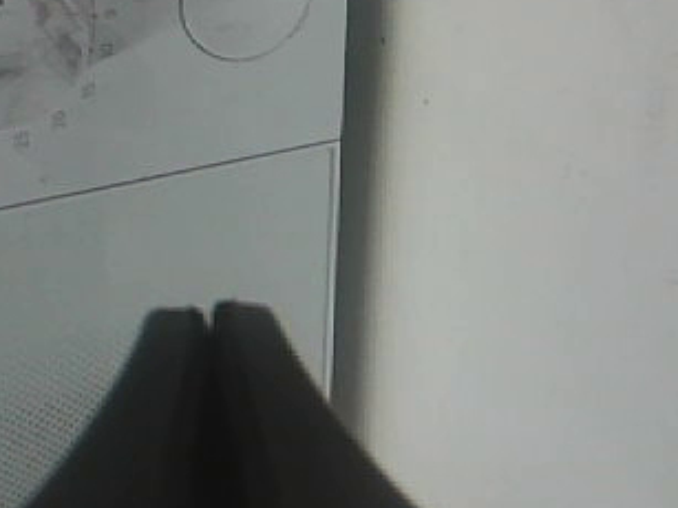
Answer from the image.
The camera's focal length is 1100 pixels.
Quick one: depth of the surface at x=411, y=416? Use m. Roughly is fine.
~0.34m
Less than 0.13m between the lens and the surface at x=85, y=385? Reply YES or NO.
NO
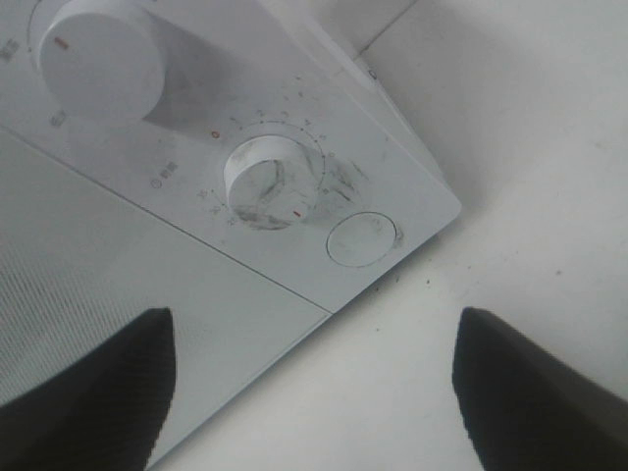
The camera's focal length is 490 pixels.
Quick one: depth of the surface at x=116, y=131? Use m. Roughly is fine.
~0.18m
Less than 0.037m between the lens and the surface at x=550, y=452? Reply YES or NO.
NO
